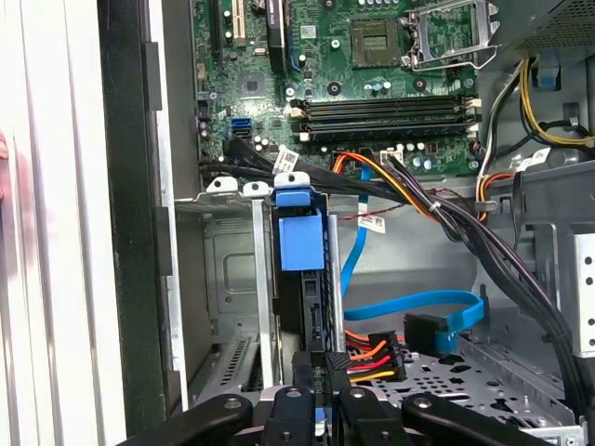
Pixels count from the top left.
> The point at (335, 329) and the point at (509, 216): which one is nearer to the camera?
point at (335, 329)
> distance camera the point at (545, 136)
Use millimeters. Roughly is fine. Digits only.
291
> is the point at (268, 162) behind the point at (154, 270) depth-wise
Yes
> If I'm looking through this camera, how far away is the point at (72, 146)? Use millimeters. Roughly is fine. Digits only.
339
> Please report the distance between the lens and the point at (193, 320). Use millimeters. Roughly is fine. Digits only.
273
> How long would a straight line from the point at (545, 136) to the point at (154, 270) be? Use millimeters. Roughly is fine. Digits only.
305
